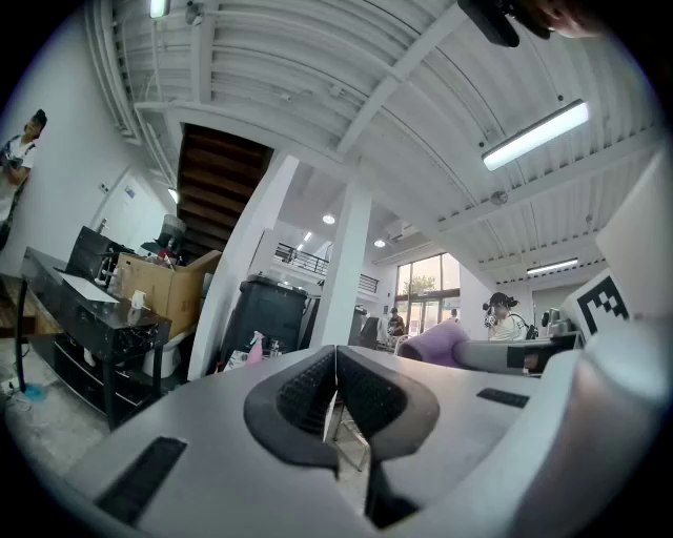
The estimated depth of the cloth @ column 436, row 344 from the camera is 15 cm.
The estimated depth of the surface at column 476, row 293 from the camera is 407 cm.
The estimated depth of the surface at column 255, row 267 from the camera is 204 cm.
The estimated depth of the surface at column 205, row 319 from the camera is 90 cm.
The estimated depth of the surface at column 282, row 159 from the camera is 142 cm.
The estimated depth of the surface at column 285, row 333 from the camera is 120 cm.
